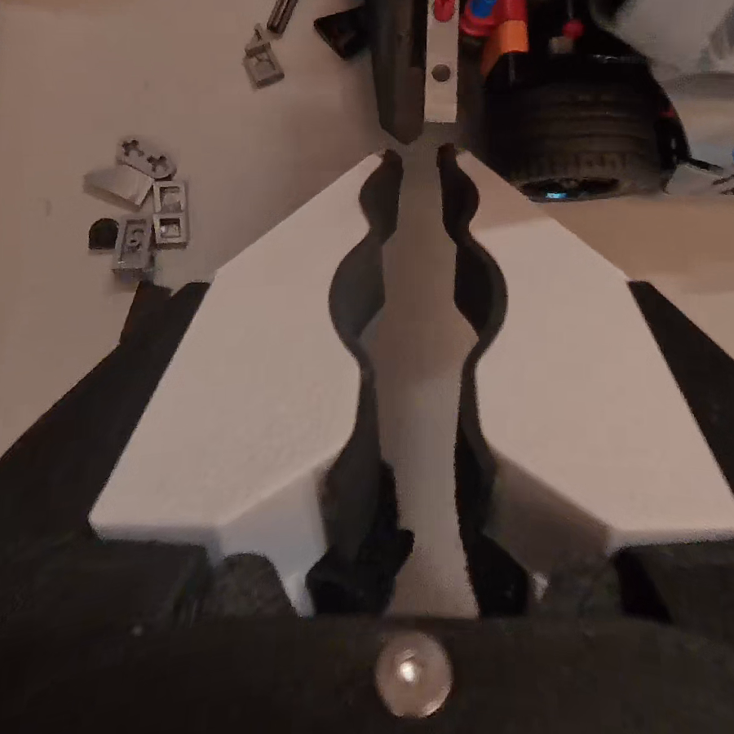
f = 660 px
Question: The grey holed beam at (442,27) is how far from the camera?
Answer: 14.8 cm

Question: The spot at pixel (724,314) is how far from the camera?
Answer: 18.8 cm

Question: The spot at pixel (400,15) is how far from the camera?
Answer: 14.9 cm

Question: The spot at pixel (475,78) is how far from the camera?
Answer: 17.5 cm

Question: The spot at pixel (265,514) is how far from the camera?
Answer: 7.1 cm

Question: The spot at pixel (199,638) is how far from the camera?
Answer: 5.9 cm

